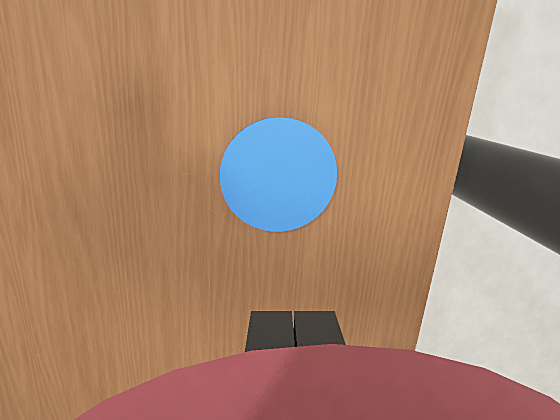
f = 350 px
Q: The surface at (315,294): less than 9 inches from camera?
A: No
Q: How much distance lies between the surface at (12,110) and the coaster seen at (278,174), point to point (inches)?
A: The estimated distance from the coaster seen at (278,174) to the surface at (12,110) is 7.4 inches.
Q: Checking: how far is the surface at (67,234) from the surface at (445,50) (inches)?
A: The distance from the surface at (67,234) to the surface at (445,50) is 12.6 inches.
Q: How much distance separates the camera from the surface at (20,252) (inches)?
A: The z-distance from the camera to the surface at (20,252) is 11.0 inches.
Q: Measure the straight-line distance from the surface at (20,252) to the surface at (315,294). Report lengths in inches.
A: Measured in 3D, the distance from the surface at (20,252) to the surface at (315,294) is 9.6 inches.
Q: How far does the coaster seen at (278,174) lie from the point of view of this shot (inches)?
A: The camera depth at the coaster seen at (278,174) is 10.8 inches.
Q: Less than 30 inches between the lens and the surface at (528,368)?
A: No
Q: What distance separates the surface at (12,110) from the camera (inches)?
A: Seen from the camera, the surface at (12,110) lies at a depth of 9.6 inches.
